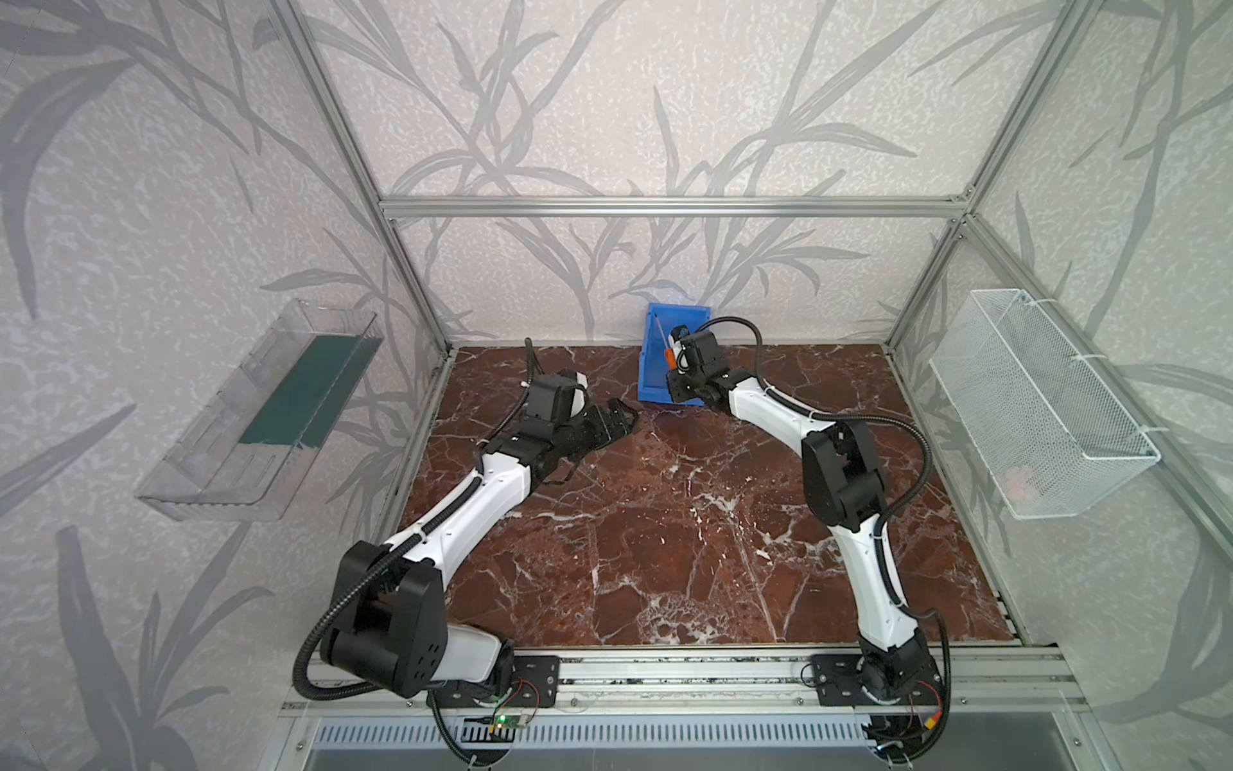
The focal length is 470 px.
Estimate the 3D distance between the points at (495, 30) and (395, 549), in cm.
78.5
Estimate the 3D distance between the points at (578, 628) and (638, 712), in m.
0.158
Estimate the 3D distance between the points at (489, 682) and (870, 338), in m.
1.163
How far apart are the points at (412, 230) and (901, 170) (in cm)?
101.4
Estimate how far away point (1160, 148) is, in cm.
63.2
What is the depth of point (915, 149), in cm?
90.0
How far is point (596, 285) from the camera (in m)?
1.141
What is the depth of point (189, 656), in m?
0.591
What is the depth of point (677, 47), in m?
0.776
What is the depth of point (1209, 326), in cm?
57.9
